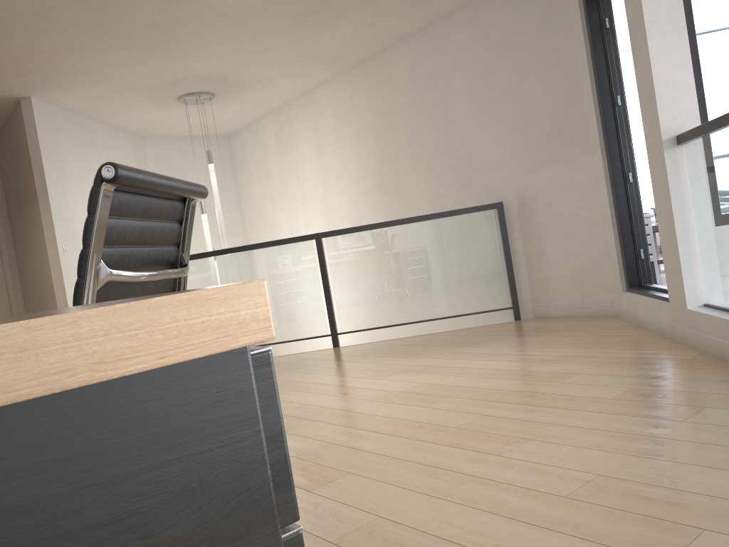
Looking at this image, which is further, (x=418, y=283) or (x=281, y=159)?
(x=281, y=159)

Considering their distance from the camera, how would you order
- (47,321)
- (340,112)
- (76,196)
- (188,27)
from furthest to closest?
1. (340,112)
2. (76,196)
3. (188,27)
4. (47,321)

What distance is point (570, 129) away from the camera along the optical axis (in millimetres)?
4761

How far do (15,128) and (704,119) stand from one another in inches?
236

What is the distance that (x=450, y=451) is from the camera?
2.28m

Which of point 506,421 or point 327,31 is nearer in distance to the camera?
point 506,421

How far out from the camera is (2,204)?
23.2ft

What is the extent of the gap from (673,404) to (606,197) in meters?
2.38

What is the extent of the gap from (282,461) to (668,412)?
7.42 ft

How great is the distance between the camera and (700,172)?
3.11 meters

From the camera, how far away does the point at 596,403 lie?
2.58 metres

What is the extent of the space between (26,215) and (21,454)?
6882mm

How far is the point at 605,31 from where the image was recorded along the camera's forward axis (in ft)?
14.1

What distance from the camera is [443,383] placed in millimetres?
3397

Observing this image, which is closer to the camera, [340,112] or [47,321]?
[47,321]

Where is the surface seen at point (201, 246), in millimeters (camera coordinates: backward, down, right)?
(-8482, -359, -2185)

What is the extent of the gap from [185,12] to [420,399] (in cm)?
331

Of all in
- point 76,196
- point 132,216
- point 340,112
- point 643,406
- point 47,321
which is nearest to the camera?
point 47,321

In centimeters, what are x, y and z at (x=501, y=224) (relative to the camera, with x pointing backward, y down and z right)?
(-526, -41, 114)

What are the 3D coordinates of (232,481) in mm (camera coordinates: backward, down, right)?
(-400, 132, -84)

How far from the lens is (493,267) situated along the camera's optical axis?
17.4 feet

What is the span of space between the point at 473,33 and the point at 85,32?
3061mm

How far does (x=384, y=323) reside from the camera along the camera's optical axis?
17.8 ft
